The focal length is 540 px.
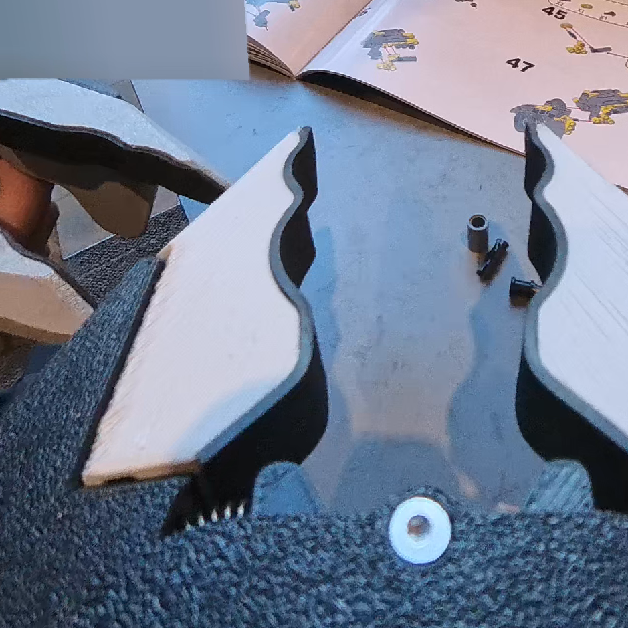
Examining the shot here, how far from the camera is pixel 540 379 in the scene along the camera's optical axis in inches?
2.78

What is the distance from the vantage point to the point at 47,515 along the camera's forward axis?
7.0 cm

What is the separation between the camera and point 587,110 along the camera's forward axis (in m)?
0.207

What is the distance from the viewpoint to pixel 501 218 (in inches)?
7.81

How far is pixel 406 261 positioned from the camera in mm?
202

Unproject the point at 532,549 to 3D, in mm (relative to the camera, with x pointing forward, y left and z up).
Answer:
(54, -21, -21)

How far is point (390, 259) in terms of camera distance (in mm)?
204

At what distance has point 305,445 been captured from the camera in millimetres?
83

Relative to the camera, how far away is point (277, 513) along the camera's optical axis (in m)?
0.064

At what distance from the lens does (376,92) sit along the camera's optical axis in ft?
0.802

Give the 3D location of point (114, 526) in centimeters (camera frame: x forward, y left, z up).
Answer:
(6.7, 1.9, -2.0)
